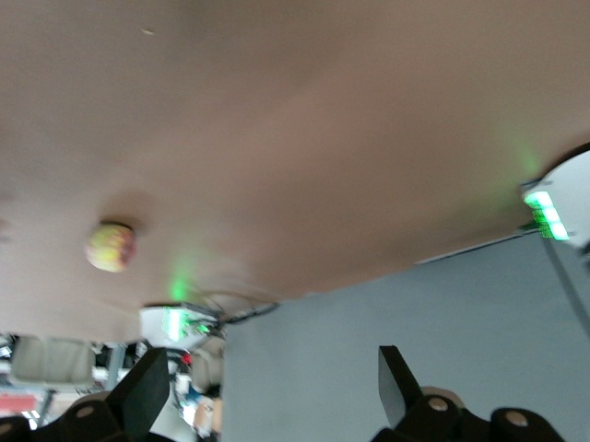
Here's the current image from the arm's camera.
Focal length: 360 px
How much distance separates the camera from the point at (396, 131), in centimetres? About 42.5 cm from the camera.
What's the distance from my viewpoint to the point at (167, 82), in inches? Somewhere near 13.9 in.
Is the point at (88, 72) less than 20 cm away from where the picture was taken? no
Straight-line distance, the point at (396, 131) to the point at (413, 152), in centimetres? I'd say 5.1 cm.
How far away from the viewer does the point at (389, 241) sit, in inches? Approximately 27.4 in.
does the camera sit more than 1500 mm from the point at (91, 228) no
